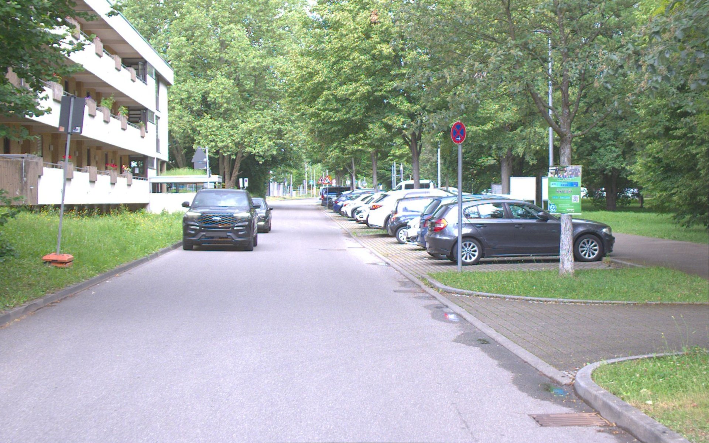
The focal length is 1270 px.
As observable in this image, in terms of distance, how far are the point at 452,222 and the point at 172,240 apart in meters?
9.56

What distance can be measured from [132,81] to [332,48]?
676 inches

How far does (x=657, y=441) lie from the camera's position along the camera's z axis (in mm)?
7940

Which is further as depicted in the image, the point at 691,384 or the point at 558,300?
the point at 558,300

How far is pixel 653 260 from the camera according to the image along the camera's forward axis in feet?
86.7

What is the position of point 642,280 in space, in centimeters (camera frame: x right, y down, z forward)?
(490, 107, 2134)

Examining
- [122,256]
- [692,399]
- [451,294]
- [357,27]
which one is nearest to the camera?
[692,399]

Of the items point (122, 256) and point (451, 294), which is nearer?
point (451, 294)

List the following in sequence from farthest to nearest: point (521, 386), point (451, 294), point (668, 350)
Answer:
point (451, 294), point (668, 350), point (521, 386)

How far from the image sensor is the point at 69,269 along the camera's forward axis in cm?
2082

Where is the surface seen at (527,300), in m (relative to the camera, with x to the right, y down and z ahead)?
(2.63, 1.24, 18.97)

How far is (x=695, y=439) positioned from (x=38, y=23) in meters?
10.3

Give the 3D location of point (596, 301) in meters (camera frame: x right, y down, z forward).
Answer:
(3.63, 1.24, 18.82)

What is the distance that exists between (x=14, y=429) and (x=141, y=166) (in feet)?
188

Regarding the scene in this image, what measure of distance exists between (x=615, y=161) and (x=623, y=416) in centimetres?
6784

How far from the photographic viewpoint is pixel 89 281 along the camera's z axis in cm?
2080

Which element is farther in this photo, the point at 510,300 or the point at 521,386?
the point at 510,300

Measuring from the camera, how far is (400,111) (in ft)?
151

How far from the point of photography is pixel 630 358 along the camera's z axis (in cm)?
1246

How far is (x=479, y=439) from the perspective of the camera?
8285 mm

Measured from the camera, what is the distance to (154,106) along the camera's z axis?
77225mm

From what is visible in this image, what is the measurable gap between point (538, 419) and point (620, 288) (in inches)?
434

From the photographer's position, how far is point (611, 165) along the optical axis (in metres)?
75.3
